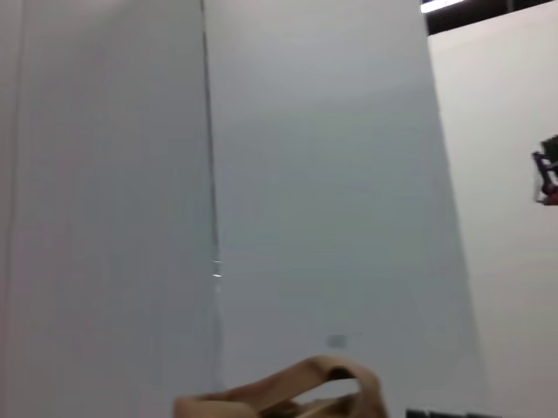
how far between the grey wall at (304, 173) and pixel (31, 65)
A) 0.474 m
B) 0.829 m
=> A
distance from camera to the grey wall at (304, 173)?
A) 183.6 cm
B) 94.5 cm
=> B
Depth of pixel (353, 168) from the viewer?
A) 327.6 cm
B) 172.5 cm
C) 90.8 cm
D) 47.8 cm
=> C
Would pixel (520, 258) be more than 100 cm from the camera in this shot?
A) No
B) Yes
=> B
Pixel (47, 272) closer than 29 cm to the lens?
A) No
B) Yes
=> A
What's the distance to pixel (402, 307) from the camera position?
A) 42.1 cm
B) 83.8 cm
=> B
